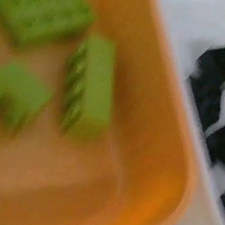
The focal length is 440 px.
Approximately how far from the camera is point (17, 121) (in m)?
0.27

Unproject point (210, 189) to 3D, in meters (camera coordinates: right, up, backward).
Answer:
(0.058, -0.046, -0.256)

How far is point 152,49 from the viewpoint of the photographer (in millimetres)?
294

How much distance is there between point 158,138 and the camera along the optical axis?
283 millimetres

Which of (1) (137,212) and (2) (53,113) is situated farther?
(2) (53,113)

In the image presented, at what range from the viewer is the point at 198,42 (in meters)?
0.40

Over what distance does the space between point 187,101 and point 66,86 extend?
86 millimetres

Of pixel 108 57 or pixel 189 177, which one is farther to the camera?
pixel 108 57

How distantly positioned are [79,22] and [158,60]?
69 millimetres

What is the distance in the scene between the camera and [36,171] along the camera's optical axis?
11.08 inches

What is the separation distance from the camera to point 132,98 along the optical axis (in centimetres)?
31.0

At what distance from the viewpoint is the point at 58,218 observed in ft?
0.90

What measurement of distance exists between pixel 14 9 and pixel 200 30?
17.9cm

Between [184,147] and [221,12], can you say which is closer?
[184,147]

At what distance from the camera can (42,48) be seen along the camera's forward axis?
32.2 cm

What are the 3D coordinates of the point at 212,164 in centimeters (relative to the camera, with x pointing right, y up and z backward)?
(8.1, -4.1, -34.9)

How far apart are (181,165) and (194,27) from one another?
7.24 inches
